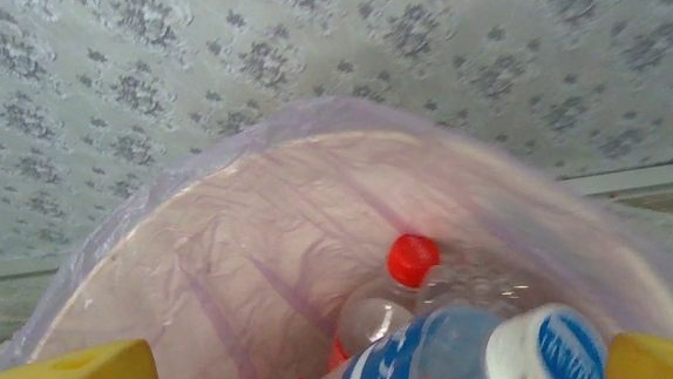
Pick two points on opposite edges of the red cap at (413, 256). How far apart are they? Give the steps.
Physical size ≈ 3.0 cm
Edge pixels: (394, 277), (429, 239)
Apparent size = √((429 - 394)² + (277 - 239)²) = 52 px
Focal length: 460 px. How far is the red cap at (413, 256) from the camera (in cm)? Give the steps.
Distance = focal length × physical size / apparent size = 460 × 3.0 / 52 = 26.5 cm
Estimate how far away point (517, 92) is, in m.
0.386
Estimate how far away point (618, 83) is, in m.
0.380
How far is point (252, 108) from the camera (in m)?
0.395
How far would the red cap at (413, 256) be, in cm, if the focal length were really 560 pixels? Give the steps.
Distance = focal length × physical size / apparent size = 560 × 3.0 / 52 = 32.3 cm
